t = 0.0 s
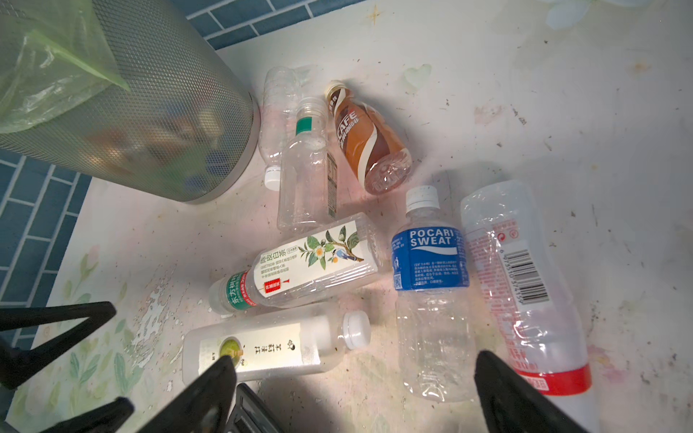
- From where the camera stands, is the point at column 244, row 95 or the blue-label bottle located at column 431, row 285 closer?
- That's the blue-label bottle located at column 431, row 285.
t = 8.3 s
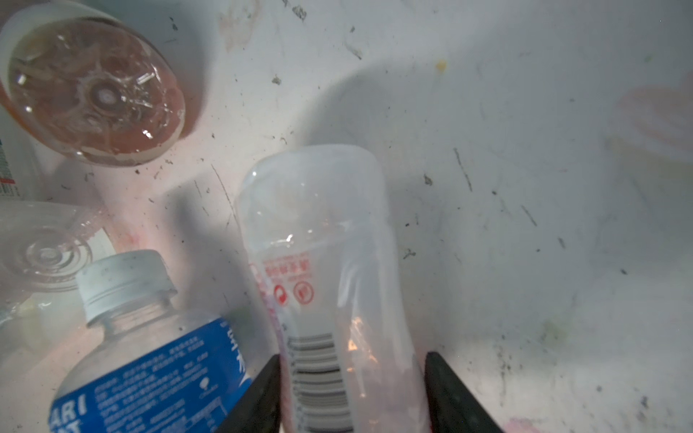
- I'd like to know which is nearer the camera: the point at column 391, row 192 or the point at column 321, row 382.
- Going with the point at column 321, row 382.
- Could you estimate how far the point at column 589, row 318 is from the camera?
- About 96 millimeters from the camera.
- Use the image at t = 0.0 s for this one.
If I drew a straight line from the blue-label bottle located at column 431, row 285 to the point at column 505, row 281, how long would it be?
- Somewhere around 54 millimeters.
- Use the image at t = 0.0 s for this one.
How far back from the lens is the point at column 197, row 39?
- Looks like 299 millimeters.
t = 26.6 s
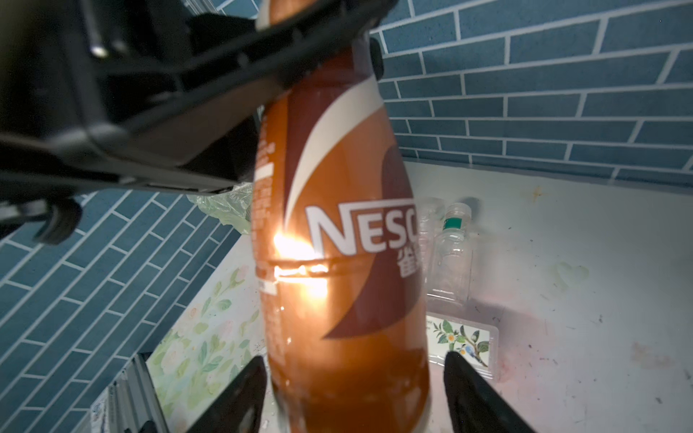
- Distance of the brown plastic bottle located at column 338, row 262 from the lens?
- About 69 millimeters from the camera.
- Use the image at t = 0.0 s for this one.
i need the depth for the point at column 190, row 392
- 71 millimeters or so.
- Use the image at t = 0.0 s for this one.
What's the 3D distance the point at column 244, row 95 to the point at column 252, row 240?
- I'd say 207 millimeters.
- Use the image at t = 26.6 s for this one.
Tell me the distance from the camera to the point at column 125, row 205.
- Around 559 millimeters.
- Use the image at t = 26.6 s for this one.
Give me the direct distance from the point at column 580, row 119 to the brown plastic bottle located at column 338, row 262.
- Approximately 459 millimeters.
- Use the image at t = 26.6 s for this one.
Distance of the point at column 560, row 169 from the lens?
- The camera is 425 millimeters from the point at column 560, row 169.
